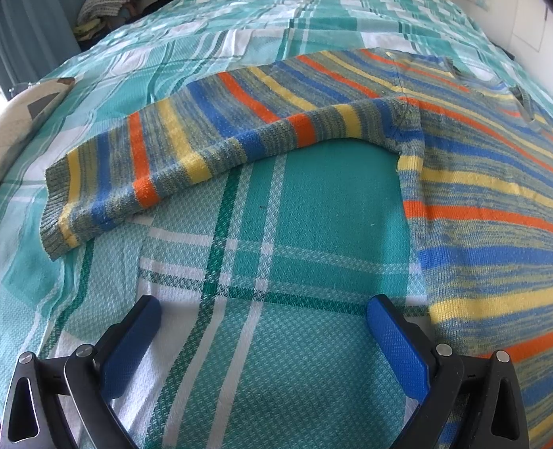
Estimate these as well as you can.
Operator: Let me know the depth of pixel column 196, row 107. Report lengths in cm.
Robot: about 15.0 centimetres
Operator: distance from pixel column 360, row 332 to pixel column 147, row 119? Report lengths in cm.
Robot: about 18.3 centimetres
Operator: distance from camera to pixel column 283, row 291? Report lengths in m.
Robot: about 0.093 metres
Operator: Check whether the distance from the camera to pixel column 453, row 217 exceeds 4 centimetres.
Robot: yes
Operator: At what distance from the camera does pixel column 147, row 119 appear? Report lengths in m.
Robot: about 0.147 metres
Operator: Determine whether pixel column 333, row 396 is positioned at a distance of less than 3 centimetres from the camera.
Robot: no
